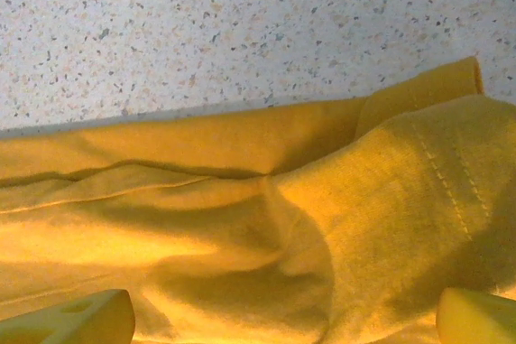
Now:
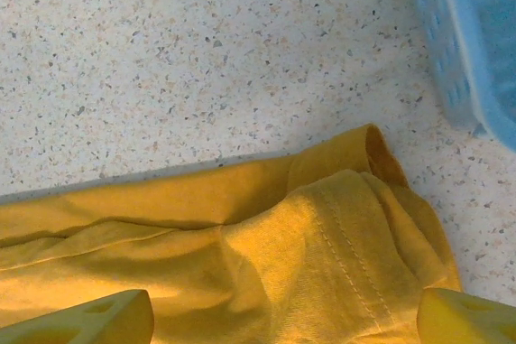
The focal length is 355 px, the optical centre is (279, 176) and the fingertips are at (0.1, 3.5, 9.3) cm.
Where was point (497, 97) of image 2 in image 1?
out of view
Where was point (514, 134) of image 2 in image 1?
out of view
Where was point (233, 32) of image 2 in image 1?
out of view
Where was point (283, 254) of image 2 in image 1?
[365, 200]
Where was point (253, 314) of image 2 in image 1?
[312, 278]
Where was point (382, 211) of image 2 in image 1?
out of view
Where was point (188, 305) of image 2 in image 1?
[224, 265]
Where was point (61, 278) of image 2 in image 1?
[73, 225]
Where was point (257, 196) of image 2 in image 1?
[313, 144]
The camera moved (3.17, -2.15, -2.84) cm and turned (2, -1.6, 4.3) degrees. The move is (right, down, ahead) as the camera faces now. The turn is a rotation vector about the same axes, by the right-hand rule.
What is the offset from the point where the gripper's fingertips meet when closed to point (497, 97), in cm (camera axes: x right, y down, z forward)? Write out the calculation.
Match in image 1: out of view, so can't triangulate
Depth ≈ 9.3 cm
Right of the camera = (x − centre x) × depth / focal length = (497 − 279) × 9.3 / 355 = 5.7 cm
Down from the camera = (y − centre y) × depth / focal length = (97 − 176) × 9.3 / 355 = -2.1 cm
Offset = (right, down, depth) − fingertips = (5.7, -2.1, 9.3) − (0.1, 3.5, 9.3) = (5.6, -5.6, 0.0) cm
Between the fingers? no
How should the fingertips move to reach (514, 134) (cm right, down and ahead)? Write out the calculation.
Match in image 1: out of view, so can't triangulate
Depth ≈ 9.2 cm
Right of the camera = (x − centre x) × depth / focal length = (514 − 279) × 9.2 / 355 = 6.1 cm
Down from the camera = (y − centre y) × depth / focal length = (134 − 176) × 9.2 / 355 = -1.1 cm
Offset = (right, down, depth) − fingertips = (6.1, -1.1, 9.2) − (0.1, 3.5, 9.3) = (6.0, -4.6, -0.1) cm
Between the fingers? no
